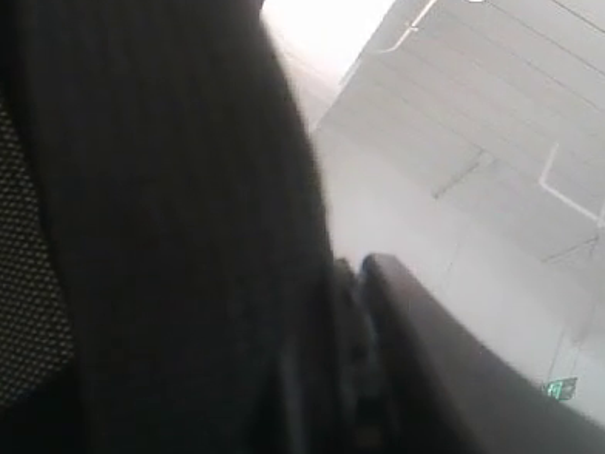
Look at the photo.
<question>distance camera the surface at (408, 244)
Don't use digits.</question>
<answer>eighteen feet</answer>
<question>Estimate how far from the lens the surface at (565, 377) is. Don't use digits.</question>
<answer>eighteen feet</answer>
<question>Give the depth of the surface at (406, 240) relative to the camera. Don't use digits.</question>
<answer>eighteen feet</answer>
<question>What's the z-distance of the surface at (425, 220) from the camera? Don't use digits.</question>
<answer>eighteen feet</answer>
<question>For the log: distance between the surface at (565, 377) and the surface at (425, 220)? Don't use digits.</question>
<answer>five feet</answer>
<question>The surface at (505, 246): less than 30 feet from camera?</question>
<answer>yep</answer>
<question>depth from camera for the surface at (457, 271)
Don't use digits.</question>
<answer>eighteen feet</answer>
